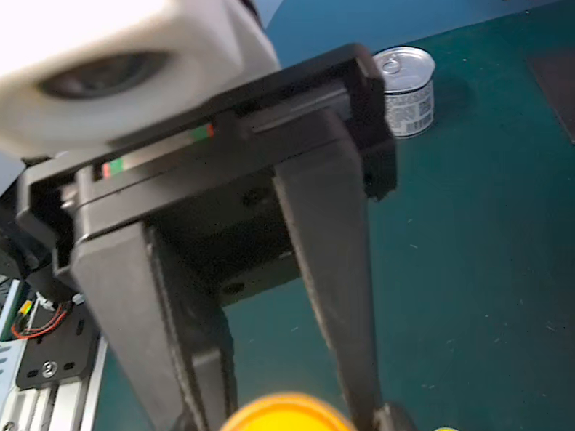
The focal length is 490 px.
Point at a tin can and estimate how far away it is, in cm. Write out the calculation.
Pixel: (406, 66)
Edges: (401, 45), (419, 132)
Span in pixels = √((419 - 401)² + (132 - 45)²) = 89 px
Physical span ≈ 9.8 cm
Depth = focal length · physical span / span in pixels = 490 · 9.8 / 89 = 54.0 cm
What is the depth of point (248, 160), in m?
0.13
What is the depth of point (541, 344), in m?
0.37
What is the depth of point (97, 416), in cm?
41.9
